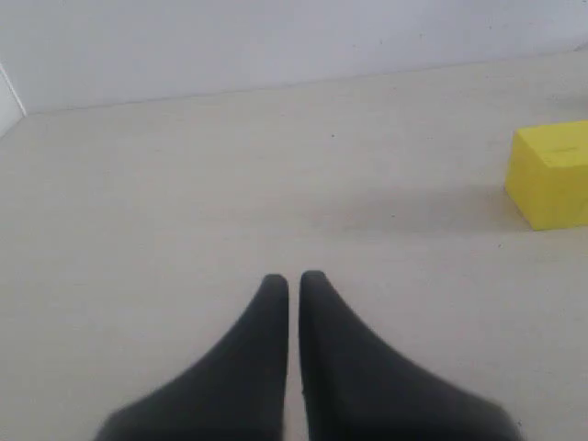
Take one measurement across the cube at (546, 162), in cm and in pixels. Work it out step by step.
True span: about 8.2 cm
Edge pixels: (546, 126), (546, 229)
Apparent span = 229 - 126 = 103 px
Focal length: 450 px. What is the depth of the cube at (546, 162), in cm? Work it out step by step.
Depth = focal length * true span / apparent span = 450 * 8.2 / 103 = 35.8 cm
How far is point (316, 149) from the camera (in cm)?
49.4
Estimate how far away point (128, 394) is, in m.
0.279
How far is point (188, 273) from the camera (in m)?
0.359
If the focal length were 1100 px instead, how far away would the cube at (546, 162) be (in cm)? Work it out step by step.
Depth = focal length * true span / apparent span = 1100 * 8.2 / 103 = 87.6 cm
